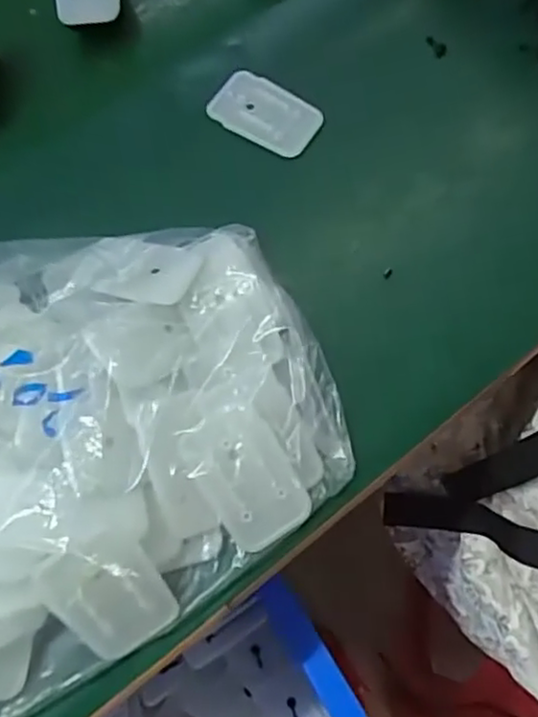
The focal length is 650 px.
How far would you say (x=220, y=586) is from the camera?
32.5 centimetres

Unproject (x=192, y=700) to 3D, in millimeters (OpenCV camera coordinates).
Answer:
(-56, 253, 489)

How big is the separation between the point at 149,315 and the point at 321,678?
24.8 cm

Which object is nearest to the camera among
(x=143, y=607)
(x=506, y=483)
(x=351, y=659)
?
(x=143, y=607)

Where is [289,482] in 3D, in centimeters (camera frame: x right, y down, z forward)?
(1.0, 6.3, 33.0)

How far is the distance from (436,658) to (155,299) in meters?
0.80

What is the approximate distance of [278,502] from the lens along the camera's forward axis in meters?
0.33

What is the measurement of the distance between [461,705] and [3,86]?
666 millimetres

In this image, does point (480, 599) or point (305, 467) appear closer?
point (305, 467)

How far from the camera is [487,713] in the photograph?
1.973 feet

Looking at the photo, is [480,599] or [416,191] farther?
[416,191]

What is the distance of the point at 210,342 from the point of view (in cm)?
35.0

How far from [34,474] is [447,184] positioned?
1.225 ft

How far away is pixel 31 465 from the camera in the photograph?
0.31 meters

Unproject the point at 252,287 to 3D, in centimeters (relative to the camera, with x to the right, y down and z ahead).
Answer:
(-0.9, -4.0, 35.9)

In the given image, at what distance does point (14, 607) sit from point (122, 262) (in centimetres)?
17.9

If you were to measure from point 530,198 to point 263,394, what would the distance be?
0.32 m

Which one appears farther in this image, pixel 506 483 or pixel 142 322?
pixel 506 483

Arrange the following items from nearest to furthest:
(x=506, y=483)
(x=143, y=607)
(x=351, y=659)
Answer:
(x=143, y=607), (x=506, y=483), (x=351, y=659)

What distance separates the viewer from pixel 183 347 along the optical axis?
0.34m

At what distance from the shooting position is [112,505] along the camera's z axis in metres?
0.31

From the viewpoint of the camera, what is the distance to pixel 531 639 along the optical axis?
1.373 ft

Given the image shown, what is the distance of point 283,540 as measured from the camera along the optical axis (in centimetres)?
33.2
